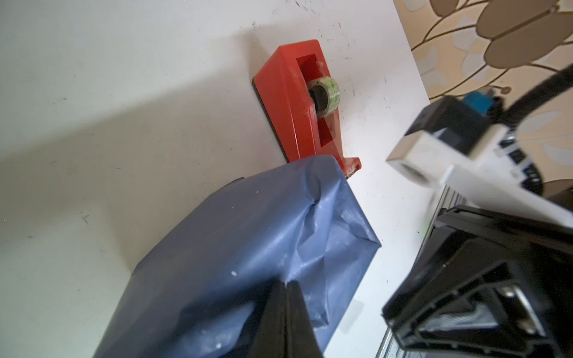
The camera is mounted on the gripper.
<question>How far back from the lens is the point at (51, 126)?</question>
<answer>5.8 in</answer>
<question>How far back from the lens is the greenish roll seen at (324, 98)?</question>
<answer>8.1 in</answer>
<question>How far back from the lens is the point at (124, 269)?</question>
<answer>6.3 in</answer>
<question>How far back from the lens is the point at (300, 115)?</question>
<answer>8.3 in</answer>
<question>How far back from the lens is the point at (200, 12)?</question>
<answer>8.5 in</answer>
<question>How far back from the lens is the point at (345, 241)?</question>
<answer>4.5 in</answer>
